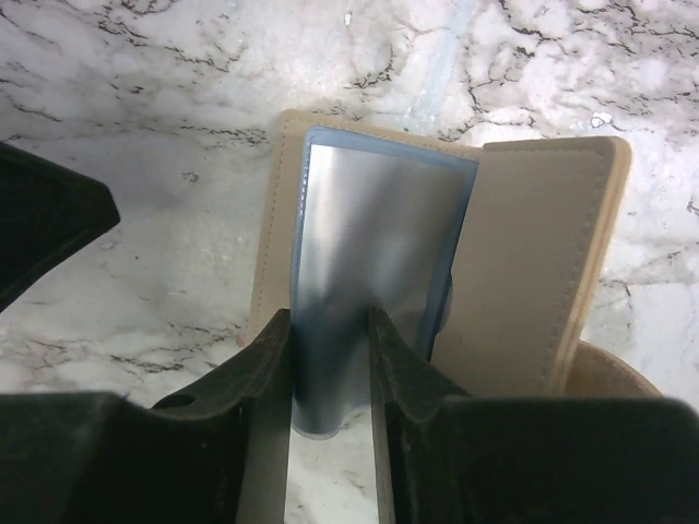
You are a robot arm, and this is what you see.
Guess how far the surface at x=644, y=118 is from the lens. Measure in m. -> About 0.156 m.
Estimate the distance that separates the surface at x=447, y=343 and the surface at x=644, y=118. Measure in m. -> About 0.111 m.
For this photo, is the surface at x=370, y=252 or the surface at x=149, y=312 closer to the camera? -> The surface at x=370, y=252.
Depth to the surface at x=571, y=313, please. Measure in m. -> About 0.097 m.
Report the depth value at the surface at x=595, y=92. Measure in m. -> About 0.154 m.
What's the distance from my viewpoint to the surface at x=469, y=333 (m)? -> About 0.133 m.
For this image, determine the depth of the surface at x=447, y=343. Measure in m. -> About 0.144 m.
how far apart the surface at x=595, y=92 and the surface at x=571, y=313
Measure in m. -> About 0.101 m.
